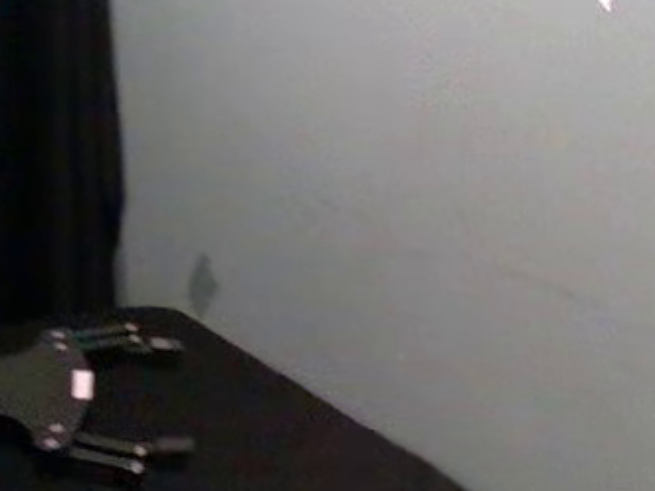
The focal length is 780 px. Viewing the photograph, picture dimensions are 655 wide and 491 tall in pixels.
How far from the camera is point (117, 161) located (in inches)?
40.42

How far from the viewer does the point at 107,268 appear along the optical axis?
1.065m

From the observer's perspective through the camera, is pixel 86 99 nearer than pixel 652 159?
No

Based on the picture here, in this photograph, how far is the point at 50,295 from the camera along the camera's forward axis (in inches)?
40.79

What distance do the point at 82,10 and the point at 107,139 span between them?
0.149m

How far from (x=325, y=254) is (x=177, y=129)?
0.286 metres

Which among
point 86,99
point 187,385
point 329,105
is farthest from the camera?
point 86,99

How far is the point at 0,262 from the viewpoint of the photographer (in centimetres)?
101.2

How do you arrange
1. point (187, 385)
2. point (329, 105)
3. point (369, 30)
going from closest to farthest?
point (369, 30)
point (329, 105)
point (187, 385)

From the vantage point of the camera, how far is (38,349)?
1.427ft

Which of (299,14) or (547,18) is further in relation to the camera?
(299,14)

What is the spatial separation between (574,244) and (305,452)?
27.6 cm

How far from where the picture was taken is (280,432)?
2.156 ft

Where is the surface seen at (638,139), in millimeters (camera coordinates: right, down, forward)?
(184, -63, 455)

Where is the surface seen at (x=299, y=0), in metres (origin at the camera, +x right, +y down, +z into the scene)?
(-0.022, -0.209, 0.703)

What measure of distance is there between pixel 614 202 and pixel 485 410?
0.191 m

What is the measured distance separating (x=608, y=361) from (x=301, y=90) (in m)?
0.372

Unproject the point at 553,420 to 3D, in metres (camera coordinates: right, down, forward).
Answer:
(0.157, 0.122, 0.523)

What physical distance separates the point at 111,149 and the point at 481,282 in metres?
0.608

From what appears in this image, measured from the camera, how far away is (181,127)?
89.9cm

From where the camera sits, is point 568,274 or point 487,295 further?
point 487,295

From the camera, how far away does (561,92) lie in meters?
0.496

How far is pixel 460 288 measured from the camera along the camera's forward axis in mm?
584
